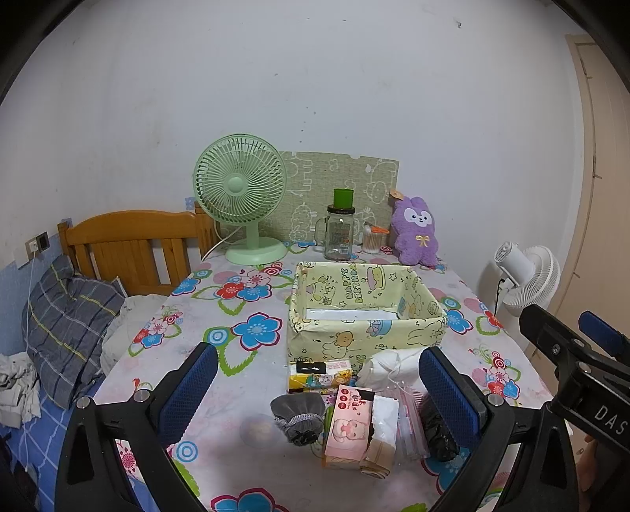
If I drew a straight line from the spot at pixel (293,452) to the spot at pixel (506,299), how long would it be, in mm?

874 millimetres.

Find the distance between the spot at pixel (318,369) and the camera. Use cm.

25.9 centimetres.

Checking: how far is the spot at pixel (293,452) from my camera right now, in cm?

20.6 centimetres.

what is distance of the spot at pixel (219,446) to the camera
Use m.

0.200 metres.

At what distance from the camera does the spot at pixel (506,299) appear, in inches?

27.2 inches.

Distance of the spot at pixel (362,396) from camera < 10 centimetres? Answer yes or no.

No.

